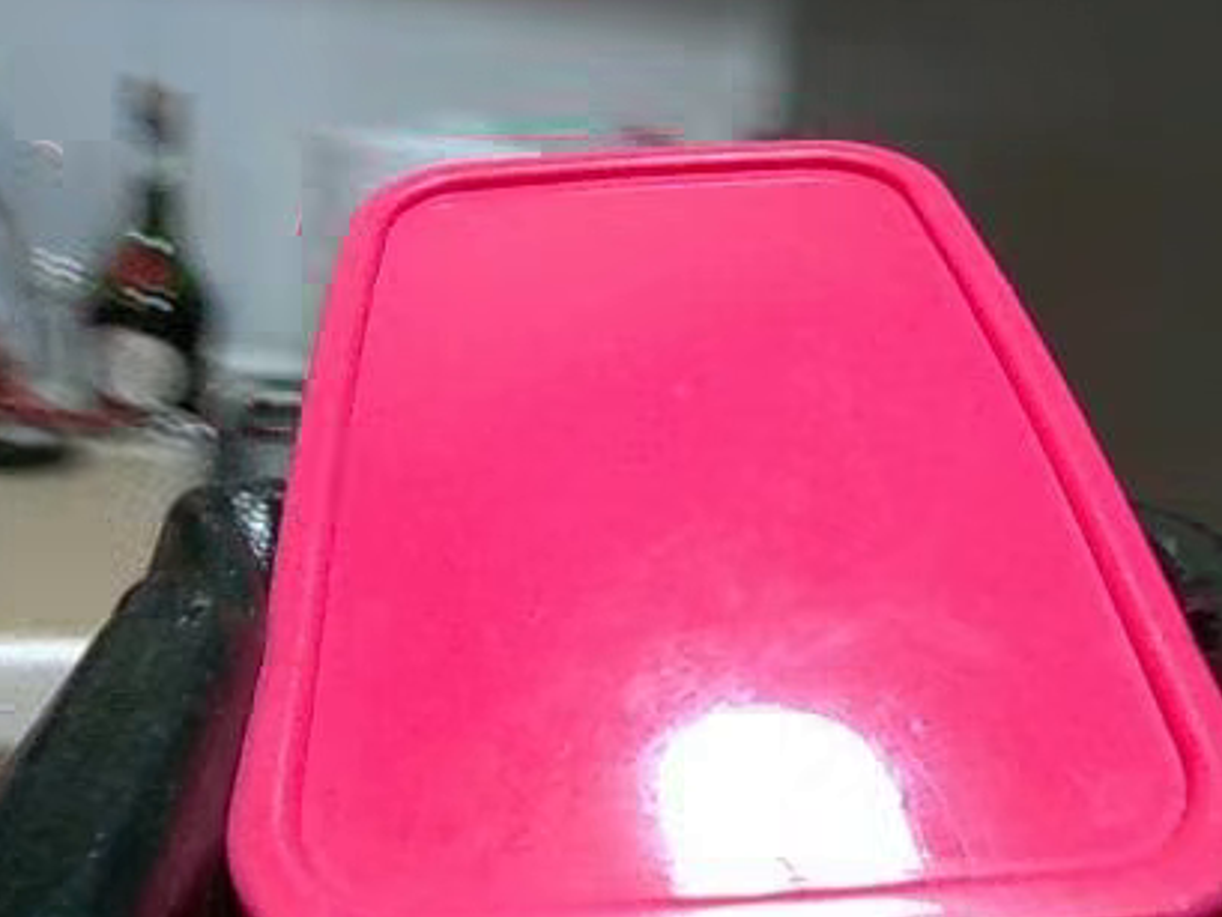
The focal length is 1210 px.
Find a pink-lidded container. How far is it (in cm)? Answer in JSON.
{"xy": [751, 772], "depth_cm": 6.7}
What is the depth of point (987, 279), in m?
0.096
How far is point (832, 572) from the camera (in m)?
0.077
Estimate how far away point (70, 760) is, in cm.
6.1
